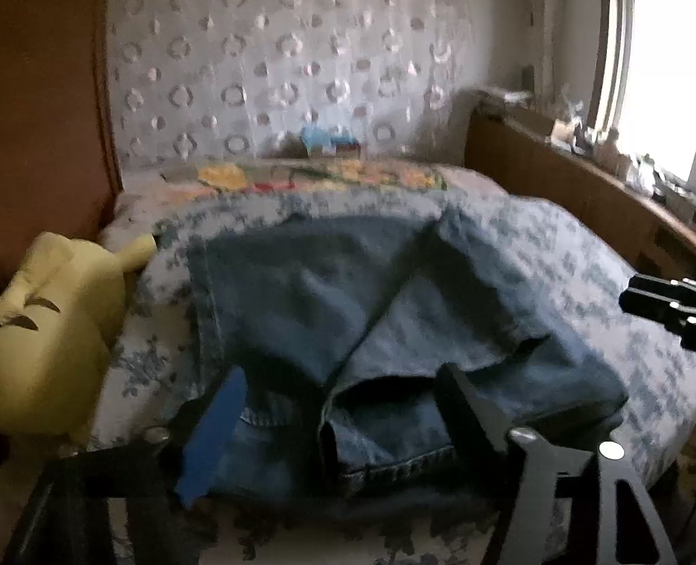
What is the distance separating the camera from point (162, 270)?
0.982 feet

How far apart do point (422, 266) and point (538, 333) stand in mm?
113

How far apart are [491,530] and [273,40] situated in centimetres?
216.6

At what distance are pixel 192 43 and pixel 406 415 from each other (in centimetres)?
212.4

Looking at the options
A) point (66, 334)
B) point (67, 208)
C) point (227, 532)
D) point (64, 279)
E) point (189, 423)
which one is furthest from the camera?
point (67, 208)

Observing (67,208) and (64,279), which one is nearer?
(64,279)

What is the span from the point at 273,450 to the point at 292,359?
0.061 m

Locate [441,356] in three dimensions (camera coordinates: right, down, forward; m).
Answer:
(0.061, 0.048, 0.205)

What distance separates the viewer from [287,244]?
0.907 feet

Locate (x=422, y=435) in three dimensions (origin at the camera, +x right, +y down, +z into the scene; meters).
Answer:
(0.042, 0.084, 0.166)

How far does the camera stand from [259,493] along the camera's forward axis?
0.447 ft

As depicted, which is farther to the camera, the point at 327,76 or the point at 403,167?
the point at 327,76

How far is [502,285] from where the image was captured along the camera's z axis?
0.247m

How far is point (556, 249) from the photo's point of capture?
41.2 cm

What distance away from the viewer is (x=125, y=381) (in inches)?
7.61

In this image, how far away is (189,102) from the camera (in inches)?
63.86

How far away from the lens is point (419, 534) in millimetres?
137

